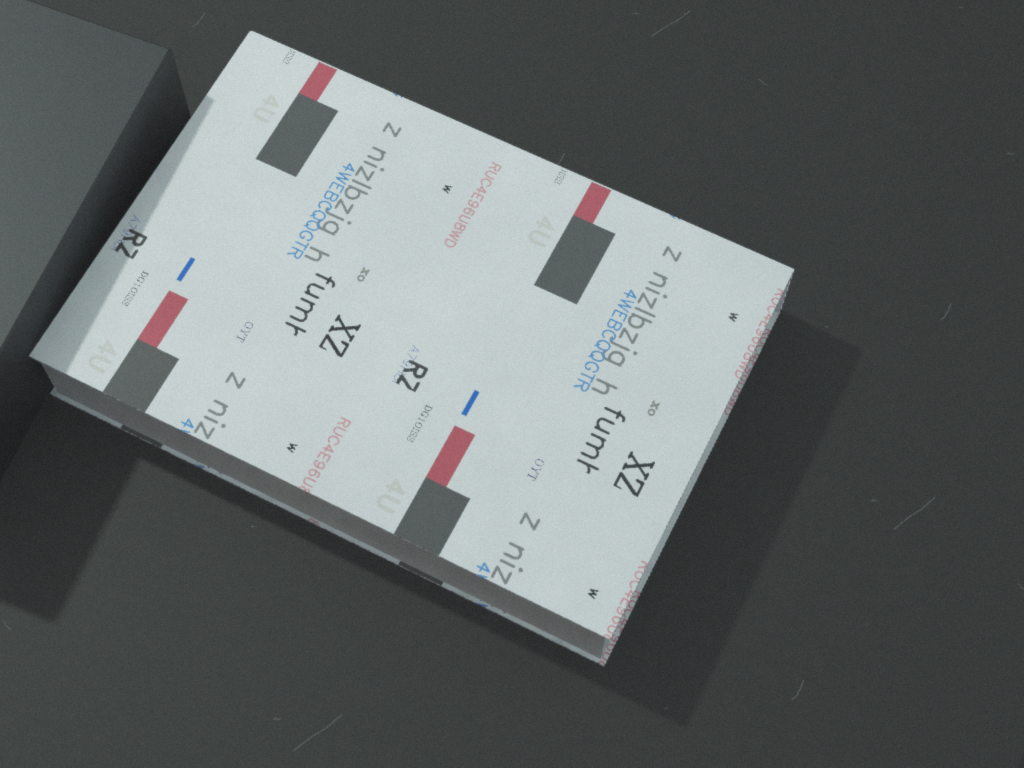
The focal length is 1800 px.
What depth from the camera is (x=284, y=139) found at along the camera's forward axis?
641 mm

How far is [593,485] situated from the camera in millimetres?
588

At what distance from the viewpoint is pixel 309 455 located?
59.2 centimetres

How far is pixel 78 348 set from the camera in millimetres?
607

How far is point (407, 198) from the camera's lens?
2.071 ft

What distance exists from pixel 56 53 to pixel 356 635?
228mm

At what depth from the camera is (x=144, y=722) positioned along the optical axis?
58.8 centimetres

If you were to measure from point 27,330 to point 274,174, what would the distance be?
10.2 centimetres

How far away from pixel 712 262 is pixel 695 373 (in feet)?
0.140

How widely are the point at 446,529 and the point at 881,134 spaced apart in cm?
23.6

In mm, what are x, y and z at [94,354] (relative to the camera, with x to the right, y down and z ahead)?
(-140, -10, 606)

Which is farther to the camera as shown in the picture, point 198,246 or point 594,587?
point 198,246

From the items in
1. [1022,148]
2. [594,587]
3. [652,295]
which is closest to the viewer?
[594,587]

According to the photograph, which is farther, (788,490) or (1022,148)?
(1022,148)

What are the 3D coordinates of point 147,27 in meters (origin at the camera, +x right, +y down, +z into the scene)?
(-0.141, -0.138, 0.698)

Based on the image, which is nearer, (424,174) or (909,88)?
(424,174)

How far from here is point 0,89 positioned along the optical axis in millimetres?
624

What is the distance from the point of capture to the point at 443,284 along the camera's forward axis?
61.8cm

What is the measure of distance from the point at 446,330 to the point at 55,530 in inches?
5.89

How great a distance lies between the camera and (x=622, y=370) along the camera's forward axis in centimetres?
60.5

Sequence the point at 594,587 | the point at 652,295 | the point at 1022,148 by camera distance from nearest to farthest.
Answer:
the point at 594,587
the point at 652,295
the point at 1022,148

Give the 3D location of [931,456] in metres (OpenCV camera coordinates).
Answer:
(0.146, 0.025, 0.629)

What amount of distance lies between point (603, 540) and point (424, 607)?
6.8cm
